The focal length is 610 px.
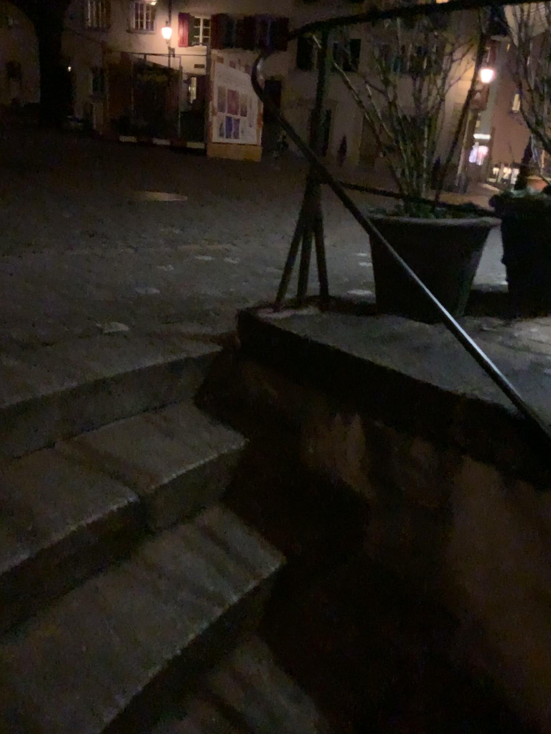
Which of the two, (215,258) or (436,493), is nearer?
(436,493)

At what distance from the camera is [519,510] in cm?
143

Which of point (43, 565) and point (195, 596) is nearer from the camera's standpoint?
point (43, 565)

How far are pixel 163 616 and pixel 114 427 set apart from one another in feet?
2.06

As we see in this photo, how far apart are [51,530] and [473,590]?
1051 mm

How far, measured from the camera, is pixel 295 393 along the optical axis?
1.97 metres

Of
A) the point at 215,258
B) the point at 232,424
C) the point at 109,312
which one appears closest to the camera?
the point at 232,424

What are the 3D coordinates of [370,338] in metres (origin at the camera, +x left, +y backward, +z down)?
(-0.30, -1.88, -0.06)

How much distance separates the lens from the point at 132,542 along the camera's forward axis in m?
1.50

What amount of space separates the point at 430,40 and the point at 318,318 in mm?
936

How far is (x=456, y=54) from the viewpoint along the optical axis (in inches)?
72.8

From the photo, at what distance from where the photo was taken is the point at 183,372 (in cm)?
195

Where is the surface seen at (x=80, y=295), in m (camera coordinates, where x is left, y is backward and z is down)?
(0.80, -2.51, -0.26)

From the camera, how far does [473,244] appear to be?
207 centimetres

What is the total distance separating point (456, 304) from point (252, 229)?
235cm

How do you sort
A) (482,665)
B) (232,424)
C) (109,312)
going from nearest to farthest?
(482,665) → (232,424) → (109,312)

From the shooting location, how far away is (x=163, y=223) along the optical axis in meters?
4.35

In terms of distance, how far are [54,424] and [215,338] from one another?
0.66 metres

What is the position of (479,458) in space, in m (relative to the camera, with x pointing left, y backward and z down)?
(-0.50, -1.48, 0.24)

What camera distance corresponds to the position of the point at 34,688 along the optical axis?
3.70 ft

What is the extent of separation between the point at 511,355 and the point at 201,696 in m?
1.30

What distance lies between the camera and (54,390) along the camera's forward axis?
1.63 m
